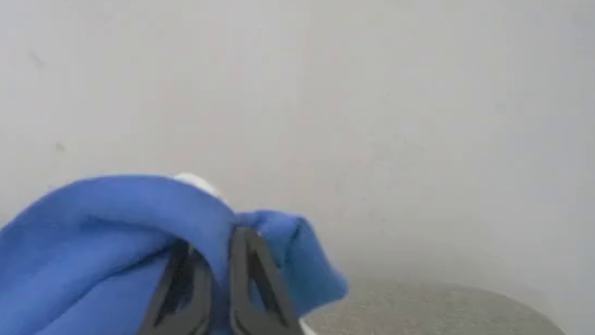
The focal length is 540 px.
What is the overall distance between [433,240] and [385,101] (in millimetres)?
155

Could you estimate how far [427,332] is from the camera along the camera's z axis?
0.40 metres

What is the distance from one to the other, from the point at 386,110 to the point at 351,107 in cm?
2.8

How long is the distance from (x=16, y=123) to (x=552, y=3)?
445 mm

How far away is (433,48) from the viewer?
42.6 cm

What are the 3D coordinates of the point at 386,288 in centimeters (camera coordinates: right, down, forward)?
(6.7, 9.4, 43.2)

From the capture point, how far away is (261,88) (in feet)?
1.46

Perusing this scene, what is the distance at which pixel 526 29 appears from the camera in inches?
16.48

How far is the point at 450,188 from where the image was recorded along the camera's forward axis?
0.50 meters

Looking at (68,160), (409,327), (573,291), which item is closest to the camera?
(409,327)

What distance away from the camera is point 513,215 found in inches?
20.10

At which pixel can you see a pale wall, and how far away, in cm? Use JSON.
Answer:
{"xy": [403, 2], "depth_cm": 40.8}

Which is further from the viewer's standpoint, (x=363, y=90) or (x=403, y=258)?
(x=403, y=258)

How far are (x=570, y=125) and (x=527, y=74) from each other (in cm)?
6.1

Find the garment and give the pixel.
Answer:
(53, 331)

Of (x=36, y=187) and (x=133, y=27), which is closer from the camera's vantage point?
(x=133, y=27)

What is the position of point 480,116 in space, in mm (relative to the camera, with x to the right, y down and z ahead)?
(145, -41, 457)

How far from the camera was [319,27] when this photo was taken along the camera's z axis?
418 mm

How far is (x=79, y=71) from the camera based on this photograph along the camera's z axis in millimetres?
438
